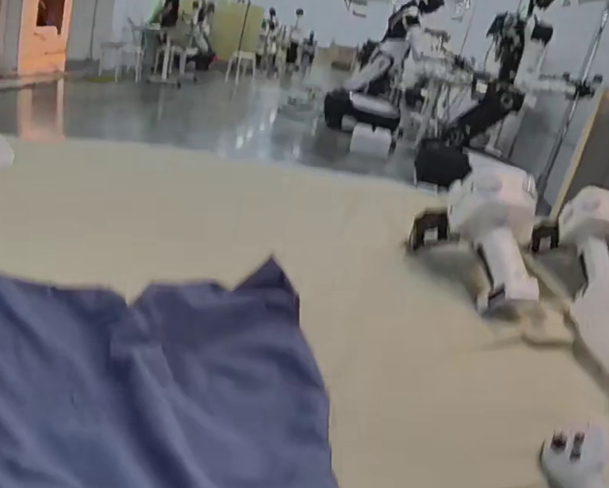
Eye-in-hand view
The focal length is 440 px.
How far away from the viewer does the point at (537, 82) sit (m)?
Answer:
Approximately 2.179 m.
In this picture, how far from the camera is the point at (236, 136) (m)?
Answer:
Approximately 3.434 m.
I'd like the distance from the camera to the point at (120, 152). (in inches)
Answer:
Approximately 38.1 in.
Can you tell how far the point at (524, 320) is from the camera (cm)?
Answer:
Approximately 53.7 cm.
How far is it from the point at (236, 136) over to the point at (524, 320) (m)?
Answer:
Approximately 3.159 m.
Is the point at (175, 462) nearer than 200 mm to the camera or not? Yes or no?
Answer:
No.
